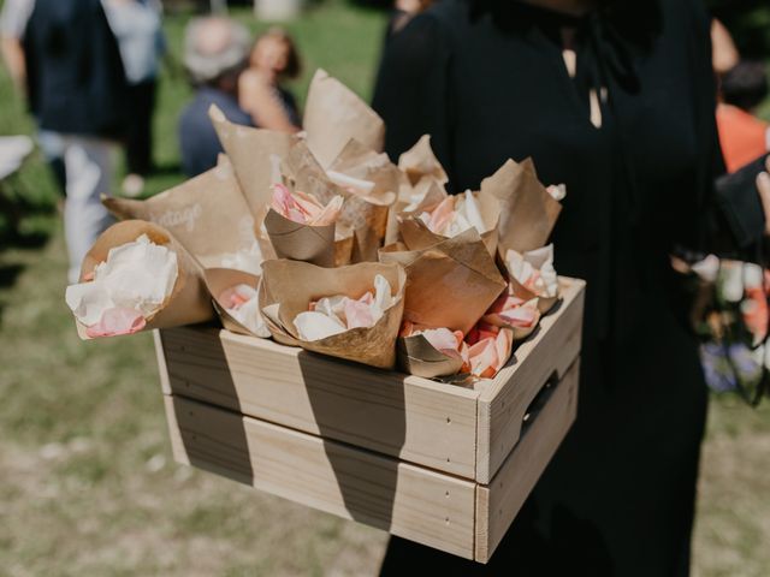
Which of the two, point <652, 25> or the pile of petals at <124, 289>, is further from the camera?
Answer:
point <652, 25>
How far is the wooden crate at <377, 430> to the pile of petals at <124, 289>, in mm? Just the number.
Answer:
255
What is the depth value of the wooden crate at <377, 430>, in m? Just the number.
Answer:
1.173
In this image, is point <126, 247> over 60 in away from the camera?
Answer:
No
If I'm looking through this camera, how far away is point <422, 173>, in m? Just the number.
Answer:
1.280
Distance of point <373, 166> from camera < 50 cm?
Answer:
No
